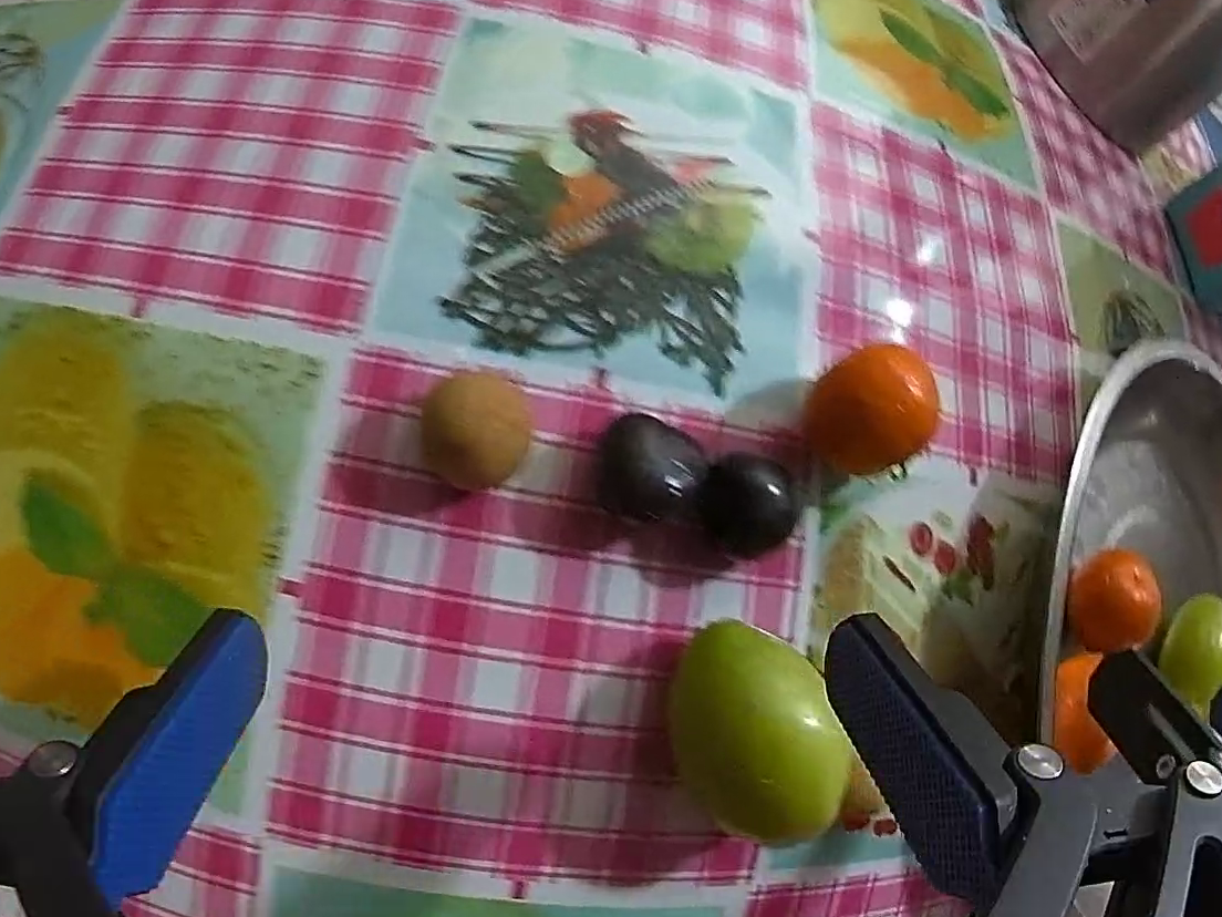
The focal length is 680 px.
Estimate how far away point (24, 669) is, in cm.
12.8
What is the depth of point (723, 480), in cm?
15.3
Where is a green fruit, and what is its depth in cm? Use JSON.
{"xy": [760, 748], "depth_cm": 12.1}
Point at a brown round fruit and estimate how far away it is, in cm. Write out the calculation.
Position in the image: (477, 412)
Edge pixels: (476, 371), (476, 490)
Size in the image = 490 - 371 = 119 px
True size ~ 2.6 cm
Depth = focal length * true size / size in the image = 680 * 2.6 / 119 = 14.9 cm
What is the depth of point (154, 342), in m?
0.156
